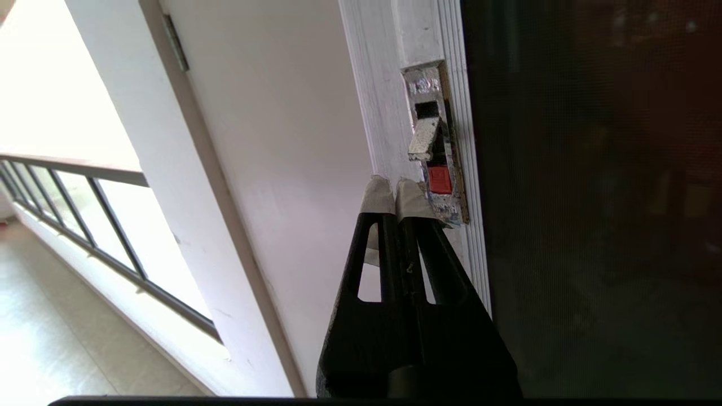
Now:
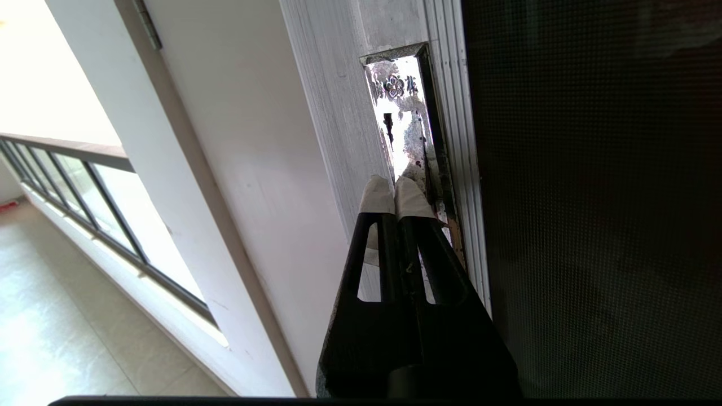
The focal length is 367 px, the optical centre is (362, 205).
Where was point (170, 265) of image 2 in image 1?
[173, 277]
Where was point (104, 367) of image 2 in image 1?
[95, 386]
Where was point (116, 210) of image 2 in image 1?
[117, 226]
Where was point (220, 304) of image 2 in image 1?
[225, 313]
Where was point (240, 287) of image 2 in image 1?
[247, 293]
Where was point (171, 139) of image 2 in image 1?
[191, 152]
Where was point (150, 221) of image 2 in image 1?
[154, 235]
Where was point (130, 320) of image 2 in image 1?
[123, 338]
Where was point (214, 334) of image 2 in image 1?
[214, 346]
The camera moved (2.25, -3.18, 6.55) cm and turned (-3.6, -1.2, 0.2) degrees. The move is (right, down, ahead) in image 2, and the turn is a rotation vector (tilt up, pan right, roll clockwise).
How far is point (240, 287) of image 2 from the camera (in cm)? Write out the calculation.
In image 1: (247, 293)
Lens distortion: small
With the camera's turn undone = (247, 293) rotated by (3.6, 1.2, -0.2) degrees = (257, 269)
Disparity in y = 269 - 287 = -18 px
Pixels from centre = 269 - 205 = 64 px
Depth = (focal length × move down - pixels from centre × move ahead) / disparity = (367 × (-3.18) - 64 × 6.55) / (-18) = (-1167.06 - 419.2) / (-18) = -1586.26 / (-18) = 88.1 cm
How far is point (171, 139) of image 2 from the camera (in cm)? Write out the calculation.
In image 1: (191, 152)
Lens distortion: small
With the camera's turn undone = (191, 152) rotated by (3.6, 1.2, -0.2) degrees = (198, 129)
Disparity in x = 198 - 171 = 27 px
Pixels from centre = 198 - 362 = -164 px
Depth = (focal length × move right - pixels from centre × move ahead) / disparity = (367 × 2.25 - (-164) × 6.55) / 27 = (825.75 - (-1074.2)) / 27 = 1899.95 / 27 = 70.4 cm
